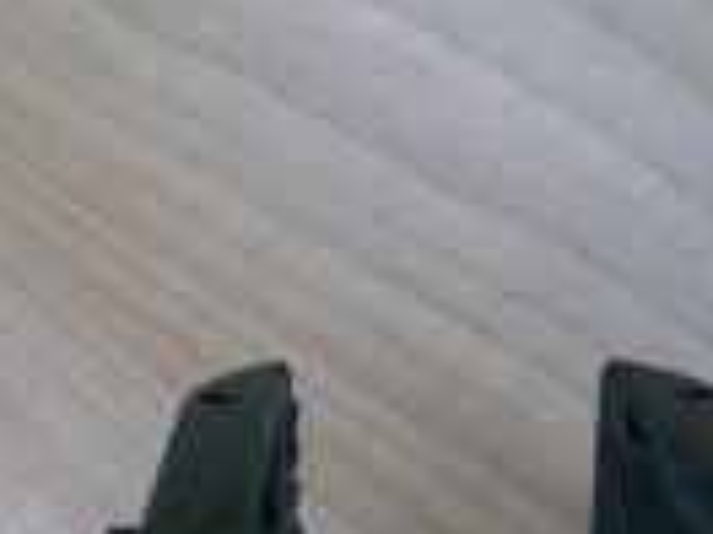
Along the viewing axis, the spot at pixel x=8, y=24 lies beyond the spot at pixel x=580, y=132 by 2.9 centimetres.
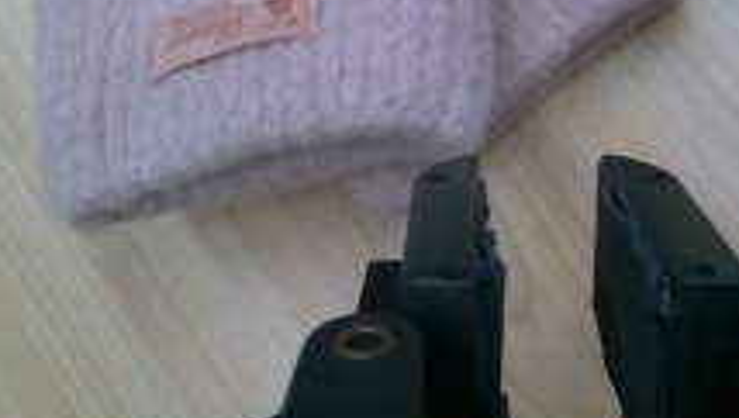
Along the viewing axis, the labelled pink cuff @ x=264, y=25 lies beyond the spot at pixel x=443, y=361 by 5.0 centimetres.
